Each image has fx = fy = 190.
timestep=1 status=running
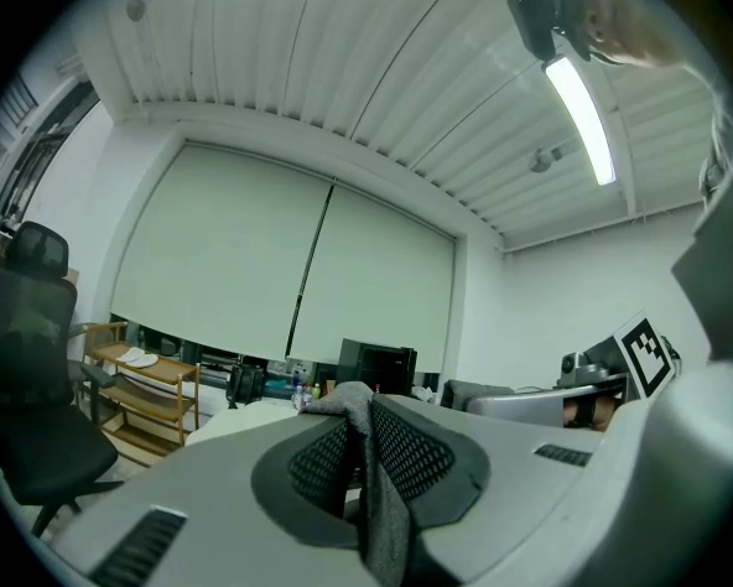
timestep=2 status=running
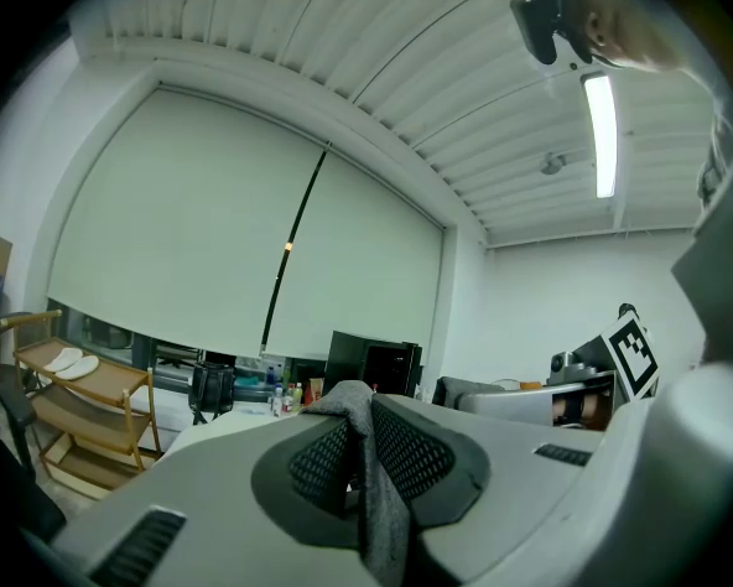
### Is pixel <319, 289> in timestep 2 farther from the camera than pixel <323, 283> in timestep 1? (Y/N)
N

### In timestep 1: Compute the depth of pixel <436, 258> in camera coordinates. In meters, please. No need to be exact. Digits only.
2.2

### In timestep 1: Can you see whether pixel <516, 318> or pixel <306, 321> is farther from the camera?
pixel <516, 318>

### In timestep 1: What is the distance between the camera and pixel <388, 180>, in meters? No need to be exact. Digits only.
1.7

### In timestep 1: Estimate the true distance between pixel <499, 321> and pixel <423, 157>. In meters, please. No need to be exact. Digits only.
2.4

